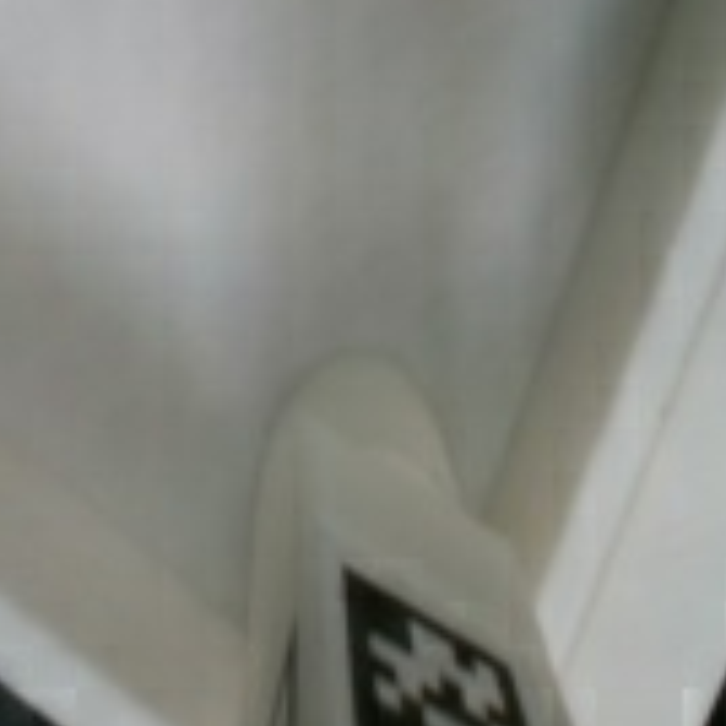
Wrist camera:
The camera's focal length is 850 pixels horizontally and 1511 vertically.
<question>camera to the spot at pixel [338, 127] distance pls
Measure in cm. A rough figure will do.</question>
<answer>13 cm.</answer>
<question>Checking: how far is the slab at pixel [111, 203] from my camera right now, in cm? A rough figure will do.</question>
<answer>13 cm.</answer>
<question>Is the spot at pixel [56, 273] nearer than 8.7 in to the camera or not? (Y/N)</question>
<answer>Y.</answer>
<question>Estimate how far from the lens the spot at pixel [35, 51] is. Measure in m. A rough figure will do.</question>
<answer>0.13 m.</answer>
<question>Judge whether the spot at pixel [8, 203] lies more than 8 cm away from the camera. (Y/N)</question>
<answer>Y.</answer>
